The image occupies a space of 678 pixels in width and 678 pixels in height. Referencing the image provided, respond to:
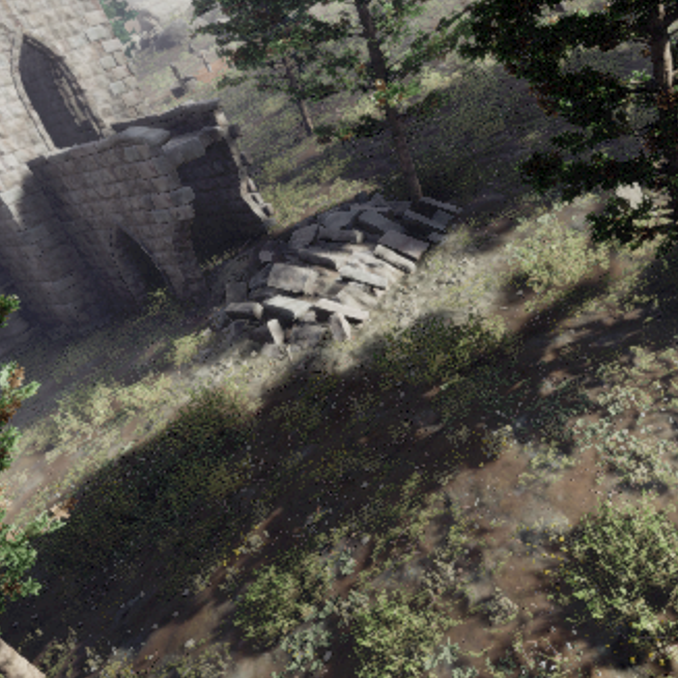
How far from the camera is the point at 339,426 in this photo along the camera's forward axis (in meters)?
12.4

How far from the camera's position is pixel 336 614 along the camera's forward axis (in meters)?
9.18

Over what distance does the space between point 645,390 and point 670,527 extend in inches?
97.8

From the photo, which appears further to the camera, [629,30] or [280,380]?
[280,380]

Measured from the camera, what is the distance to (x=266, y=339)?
15963 millimetres

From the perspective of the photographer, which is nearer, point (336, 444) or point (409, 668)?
point (409, 668)

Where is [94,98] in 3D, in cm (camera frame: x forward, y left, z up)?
(2198, 764, 766)

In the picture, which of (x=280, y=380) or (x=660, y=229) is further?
(x=280, y=380)

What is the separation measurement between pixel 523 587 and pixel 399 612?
65.5 inches

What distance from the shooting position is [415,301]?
47.7 feet

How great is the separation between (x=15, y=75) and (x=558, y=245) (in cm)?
1641

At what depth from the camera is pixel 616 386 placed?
989 cm

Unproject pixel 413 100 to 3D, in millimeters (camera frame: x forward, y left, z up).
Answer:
(25477, -2988, 9269)

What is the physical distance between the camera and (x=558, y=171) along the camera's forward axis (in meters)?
10.0

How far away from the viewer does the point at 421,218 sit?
1665cm

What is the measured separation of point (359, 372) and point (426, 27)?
26.3 m

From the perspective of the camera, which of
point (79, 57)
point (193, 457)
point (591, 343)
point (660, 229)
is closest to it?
point (660, 229)

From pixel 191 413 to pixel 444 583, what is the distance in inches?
289

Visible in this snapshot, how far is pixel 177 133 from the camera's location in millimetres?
20895

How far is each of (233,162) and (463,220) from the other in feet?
25.0

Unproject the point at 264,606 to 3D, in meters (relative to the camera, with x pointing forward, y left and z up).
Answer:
(9.77, 1.02, -3.84)

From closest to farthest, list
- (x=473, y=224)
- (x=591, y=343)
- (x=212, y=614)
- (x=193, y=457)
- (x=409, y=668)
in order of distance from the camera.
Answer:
1. (x=409, y=668)
2. (x=212, y=614)
3. (x=591, y=343)
4. (x=193, y=457)
5. (x=473, y=224)

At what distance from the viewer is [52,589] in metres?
13.0
